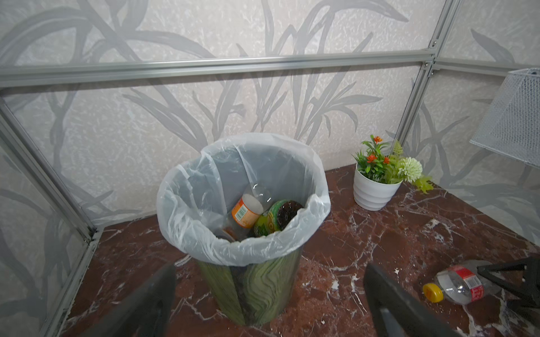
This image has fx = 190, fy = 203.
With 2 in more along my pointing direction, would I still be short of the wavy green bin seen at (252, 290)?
Yes.
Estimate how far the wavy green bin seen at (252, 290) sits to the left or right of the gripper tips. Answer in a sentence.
To line the gripper up with the wavy green bin seen at (252, 290), it needs to move 2.2 cm to the left.
